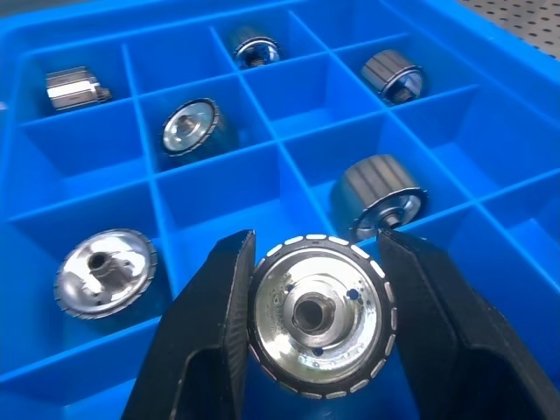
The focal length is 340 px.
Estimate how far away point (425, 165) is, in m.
0.138
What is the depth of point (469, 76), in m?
0.165
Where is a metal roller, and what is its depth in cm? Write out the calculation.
Position in the image: (376, 194)
Opposite edges: (332, 211), (414, 180)
Span in pixels = sqrt((414 - 332)**2 + (211 - 180)**2) = 88 px
Actual span ~ 3.4 cm
Distance = focal length * actual span / span in pixels = 340 * 3.4 / 88 = 13.1 cm
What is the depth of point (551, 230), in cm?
14.6
